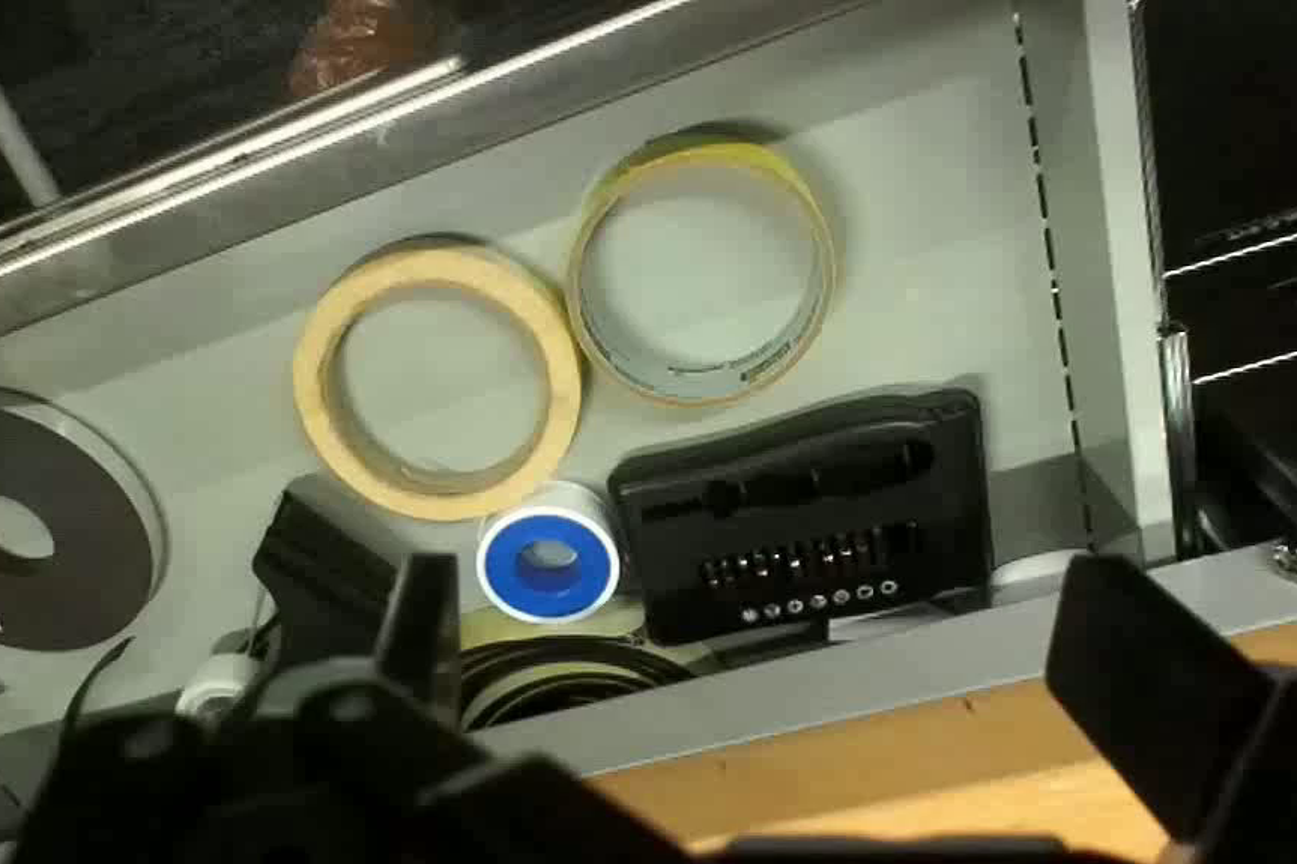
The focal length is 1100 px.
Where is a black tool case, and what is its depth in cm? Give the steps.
Location: (798, 511)
Opposite edges: (622, 568), (986, 476)
Size in the image = sqrt((986 - 622)^2 + (568 - 476)^2) = 375 px
Physical size ≈ 13.2 cm
Distance = focal length * physical size / size in the image = 1100 * 13.2 / 375 = 38.7 cm
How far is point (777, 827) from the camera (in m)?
0.31
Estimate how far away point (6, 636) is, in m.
0.46
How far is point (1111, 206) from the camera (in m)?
0.30
